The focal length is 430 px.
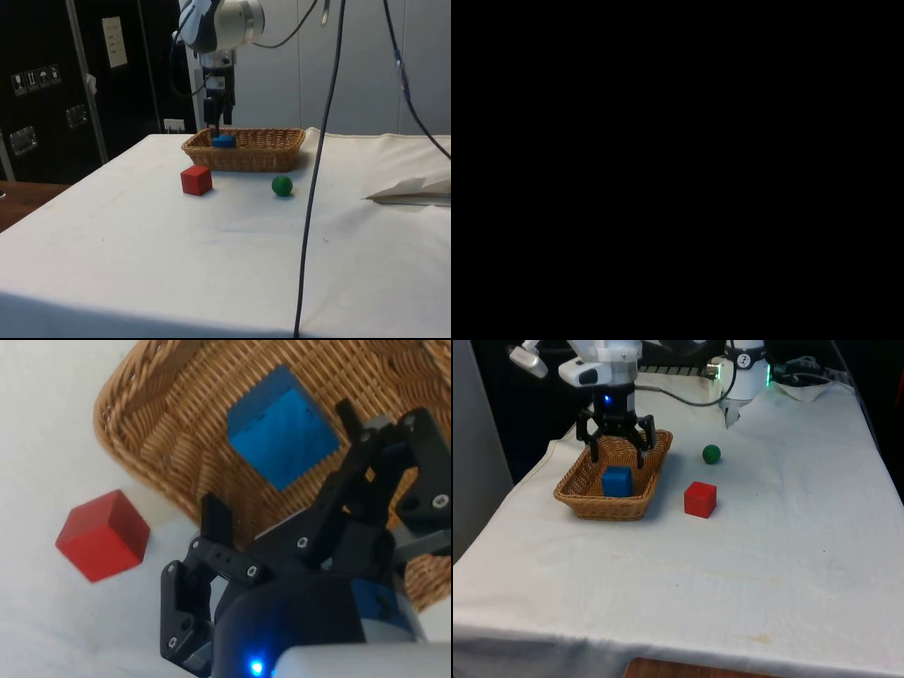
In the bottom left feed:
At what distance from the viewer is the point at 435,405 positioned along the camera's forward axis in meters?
0.281

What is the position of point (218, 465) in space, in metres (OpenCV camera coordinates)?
(-0.007, -0.038, 0.323)

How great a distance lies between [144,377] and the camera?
0.796 feet

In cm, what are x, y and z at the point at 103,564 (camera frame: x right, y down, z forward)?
(-9.9, 3.9, 34.3)

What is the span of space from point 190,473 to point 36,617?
10.52 inches

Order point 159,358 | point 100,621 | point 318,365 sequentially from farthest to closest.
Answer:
point 100,621 > point 318,365 > point 159,358

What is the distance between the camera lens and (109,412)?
253 millimetres

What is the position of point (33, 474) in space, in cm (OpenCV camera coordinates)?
(-15.7, -3.4, 34.9)

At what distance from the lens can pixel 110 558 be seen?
1.112 ft

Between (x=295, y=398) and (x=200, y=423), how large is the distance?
3.61 inches

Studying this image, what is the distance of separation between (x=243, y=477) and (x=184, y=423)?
0.063m

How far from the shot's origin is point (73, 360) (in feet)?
0.968

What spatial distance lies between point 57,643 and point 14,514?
17.6cm

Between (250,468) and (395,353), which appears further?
(250,468)

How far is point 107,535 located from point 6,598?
18.5cm

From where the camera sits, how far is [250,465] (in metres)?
0.331

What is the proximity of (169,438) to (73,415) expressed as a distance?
7.9cm

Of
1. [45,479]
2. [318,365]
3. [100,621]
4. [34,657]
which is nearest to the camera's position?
[318,365]

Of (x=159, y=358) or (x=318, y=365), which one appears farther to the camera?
(x=318, y=365)

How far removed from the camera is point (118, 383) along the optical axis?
0.783 ft

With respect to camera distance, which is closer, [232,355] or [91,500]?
[232,355]

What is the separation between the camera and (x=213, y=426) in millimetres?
314

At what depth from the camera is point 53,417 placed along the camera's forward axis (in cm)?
32.0
